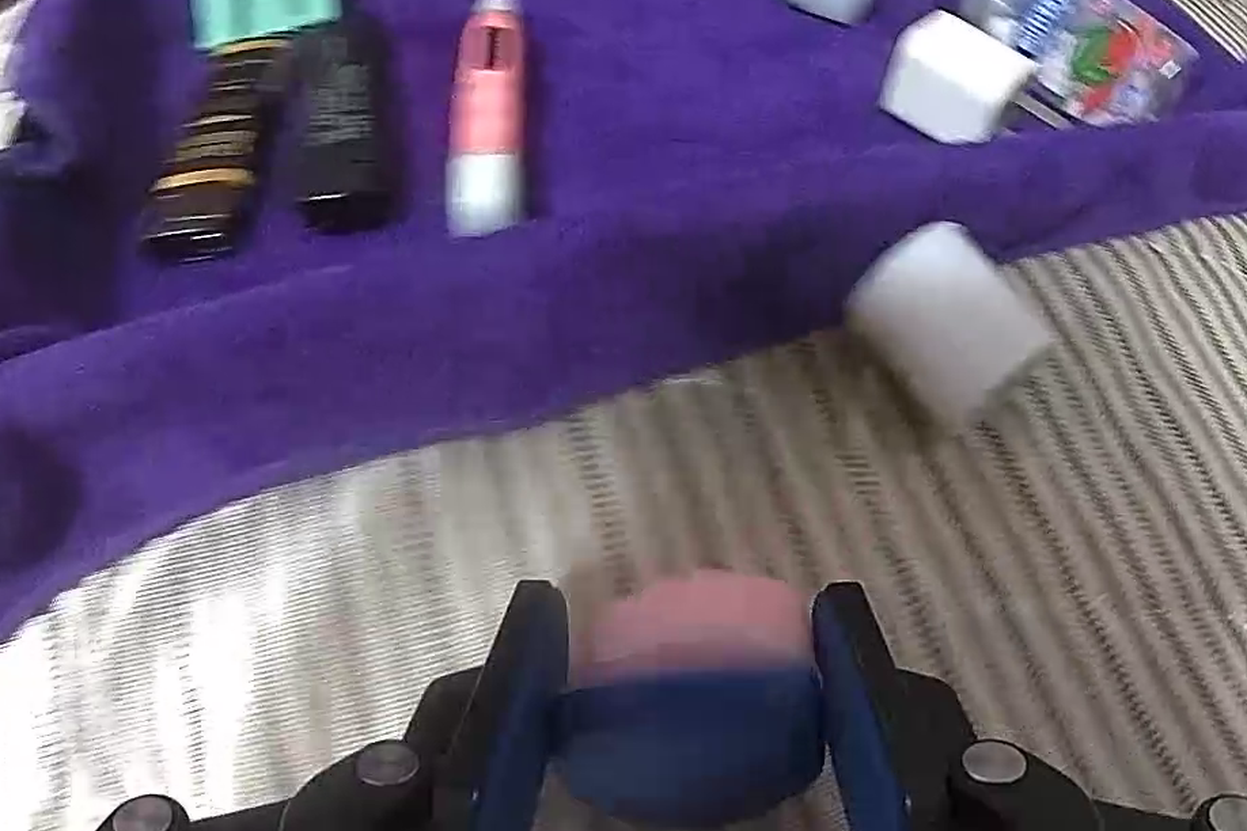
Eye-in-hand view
Question: Let's figure out how wide the white cylinder near column 931, row 304 is. Report lengths in inches.
Answer: 1.3

Question: How far is it from the white cylinder near column 931, row 304 over to the purple towel near column 56, row 397 in inches?
Answer: 6.0

Question: Compare the depth of the white cylinder near column 931, row 304 and the purple towel; which is closer to the camera?
Answer: purple towel

